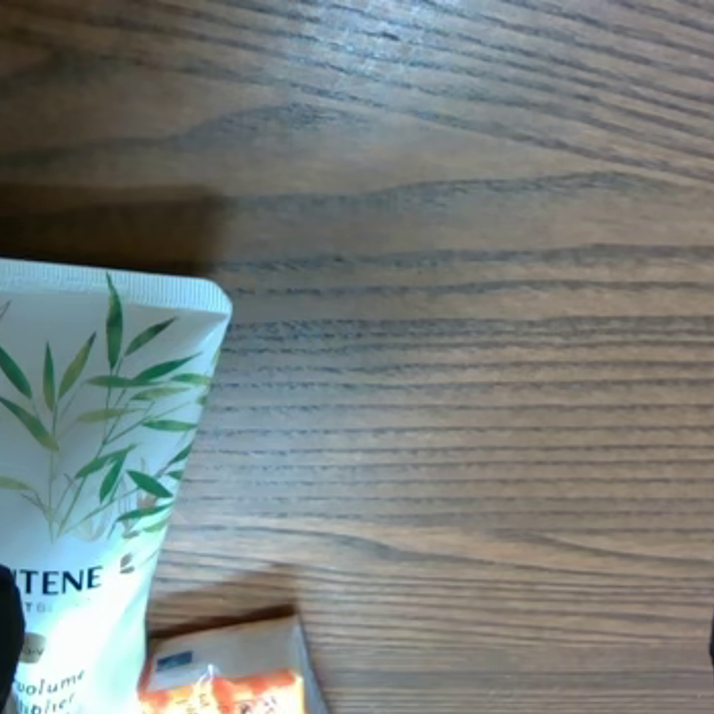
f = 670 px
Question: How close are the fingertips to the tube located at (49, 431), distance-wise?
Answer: 8.2 centimetres

